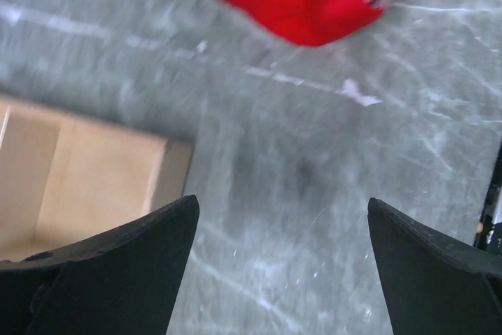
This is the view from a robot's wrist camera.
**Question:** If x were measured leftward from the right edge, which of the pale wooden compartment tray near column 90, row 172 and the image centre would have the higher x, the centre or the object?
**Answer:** the object

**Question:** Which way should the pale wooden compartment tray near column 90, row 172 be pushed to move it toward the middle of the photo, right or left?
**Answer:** right

